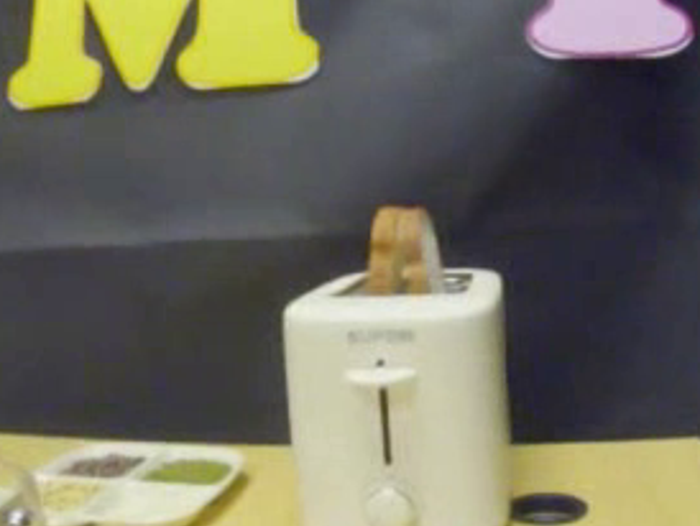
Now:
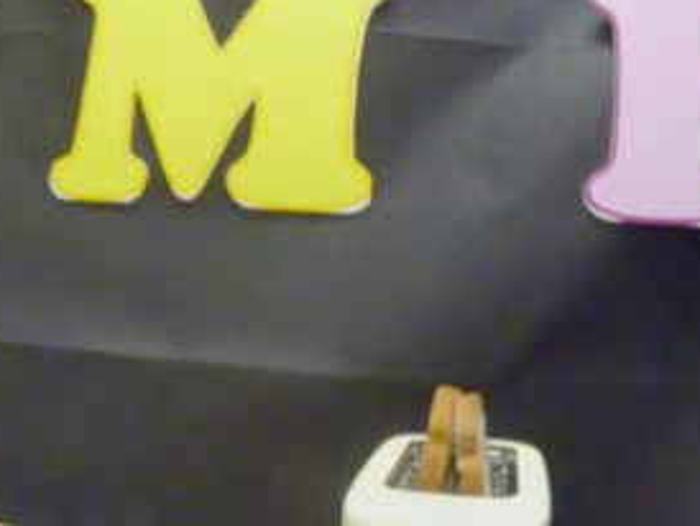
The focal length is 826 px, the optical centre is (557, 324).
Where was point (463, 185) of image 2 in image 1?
[408, 41]
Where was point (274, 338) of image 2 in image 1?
[235, 210]
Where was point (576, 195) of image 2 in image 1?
[520, 37]
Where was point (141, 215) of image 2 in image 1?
[99, 112]
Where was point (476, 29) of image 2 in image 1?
out of view
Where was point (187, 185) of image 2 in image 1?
[140, 76]
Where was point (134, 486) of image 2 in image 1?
[110, 378]
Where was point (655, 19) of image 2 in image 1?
out of view
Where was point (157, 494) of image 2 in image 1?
[133, 383]
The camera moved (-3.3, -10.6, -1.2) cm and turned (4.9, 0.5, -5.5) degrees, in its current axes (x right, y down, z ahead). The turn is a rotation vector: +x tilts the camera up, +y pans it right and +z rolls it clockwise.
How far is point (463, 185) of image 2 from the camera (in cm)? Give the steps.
In image 1: (408, 41)
Lens distortion: too large to triangulate
Estimated depth: about 78.5 cm
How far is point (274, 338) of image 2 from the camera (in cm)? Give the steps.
In image 1: (235, 210)
Lens distortion: too large to triangulate
Estimated depth: about 76.3 cm
